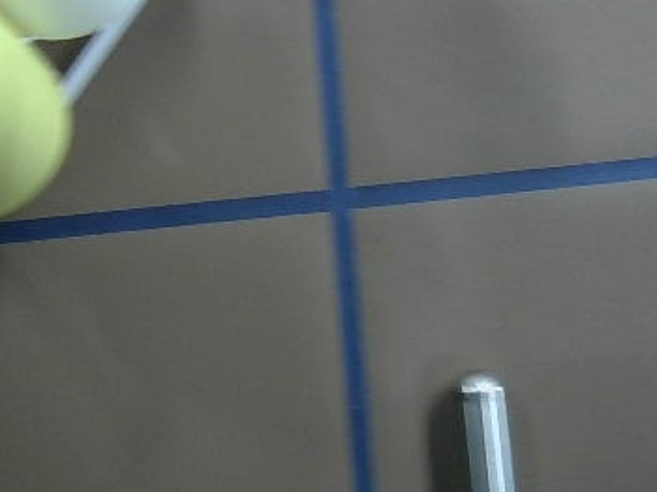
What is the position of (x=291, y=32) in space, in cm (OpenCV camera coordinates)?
(-1.6, -9.5, 39.5)

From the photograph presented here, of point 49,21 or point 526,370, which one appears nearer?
point 49,21

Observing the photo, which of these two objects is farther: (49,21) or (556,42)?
(556,42)

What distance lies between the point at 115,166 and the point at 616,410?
0.247 m

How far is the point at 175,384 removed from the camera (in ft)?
1.286

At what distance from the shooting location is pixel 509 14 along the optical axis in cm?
38.8

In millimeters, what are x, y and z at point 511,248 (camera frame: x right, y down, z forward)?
(82, 1, 384)

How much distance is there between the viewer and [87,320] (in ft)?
1.299

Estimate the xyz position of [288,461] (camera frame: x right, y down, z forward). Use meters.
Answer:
(-0.017, 0.094, 0.387)

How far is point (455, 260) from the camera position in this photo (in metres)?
0.385

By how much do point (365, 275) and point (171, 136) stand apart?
10.6 cm

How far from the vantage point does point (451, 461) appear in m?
0.380

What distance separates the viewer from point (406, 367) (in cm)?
38.5

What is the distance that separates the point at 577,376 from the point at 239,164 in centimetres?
17.7

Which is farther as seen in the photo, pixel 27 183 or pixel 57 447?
pixel 57 447

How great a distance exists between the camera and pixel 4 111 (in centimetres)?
27.7

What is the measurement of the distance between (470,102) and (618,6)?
0.264 ft

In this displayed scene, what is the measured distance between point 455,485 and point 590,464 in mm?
61

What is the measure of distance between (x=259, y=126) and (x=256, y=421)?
0.428ft

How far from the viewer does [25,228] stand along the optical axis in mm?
400

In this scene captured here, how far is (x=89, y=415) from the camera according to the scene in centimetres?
39.4
